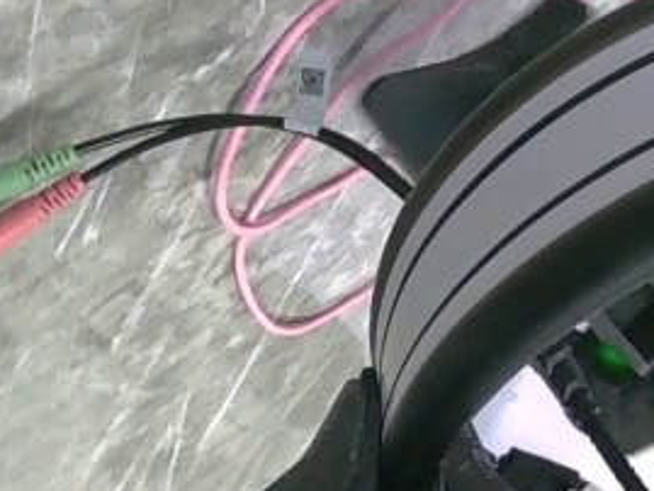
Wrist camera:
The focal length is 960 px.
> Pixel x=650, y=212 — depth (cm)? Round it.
~8 centimeters
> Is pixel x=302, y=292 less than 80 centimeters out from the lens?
yes
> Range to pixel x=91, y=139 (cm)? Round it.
~29 centimeters
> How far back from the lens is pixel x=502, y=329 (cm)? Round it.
~9 centimeters
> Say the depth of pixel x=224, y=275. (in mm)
~398 millimeters
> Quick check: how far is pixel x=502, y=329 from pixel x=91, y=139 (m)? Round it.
~0.22 meters
